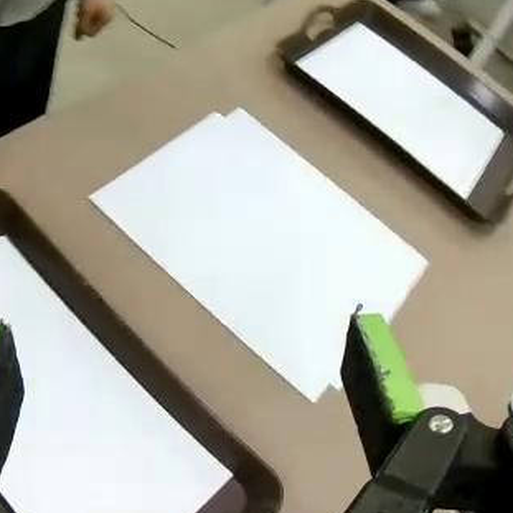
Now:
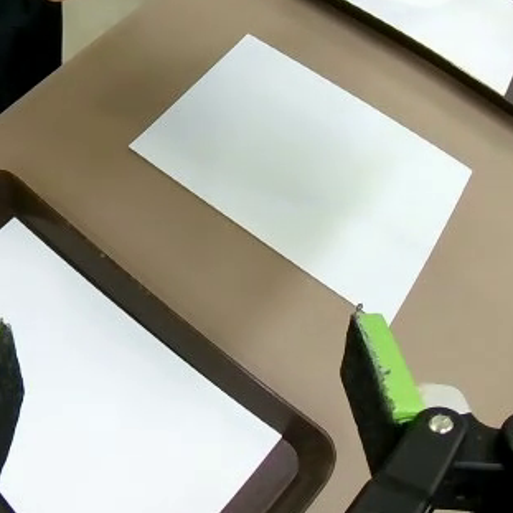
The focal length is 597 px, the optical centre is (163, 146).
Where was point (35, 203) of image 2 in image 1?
[27, 225]
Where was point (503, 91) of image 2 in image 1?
[466, 195]
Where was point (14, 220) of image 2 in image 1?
[1, 238]
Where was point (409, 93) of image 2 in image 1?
[378, 184]
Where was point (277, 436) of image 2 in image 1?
[228, 474]
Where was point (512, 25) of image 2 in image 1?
[479, 138]
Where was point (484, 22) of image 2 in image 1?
[453, 131]
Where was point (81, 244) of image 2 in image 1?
[65, 271]
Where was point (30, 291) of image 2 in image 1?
[9, 307]
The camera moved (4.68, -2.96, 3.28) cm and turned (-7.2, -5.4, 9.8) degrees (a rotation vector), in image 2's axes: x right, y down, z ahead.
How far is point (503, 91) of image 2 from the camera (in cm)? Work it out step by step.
Match in image 1: (466, 195)
Lens distortion: too large to triangulate
Estimated depth ~ 64.0 cm
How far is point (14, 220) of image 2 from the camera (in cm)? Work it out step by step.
Match in image 1: (1, 238)
Lens distortion: small
Without the rotation = (1, 238) rotated by (7.2, 5.4, -9.8) degrees = (73, 182)
Parallax in x = 73 - 14 = 59 px
Pixels from centre = 73 - 163 = -90 px
Depth = (focal length * move right - pixels from centre * move ahead) / parallax = (597 * 4.68 - (-90) * 3.28) / 59 = (2793.96 - (-295.2)) / 59 = 3089.16 / 59 = 52.4 cm
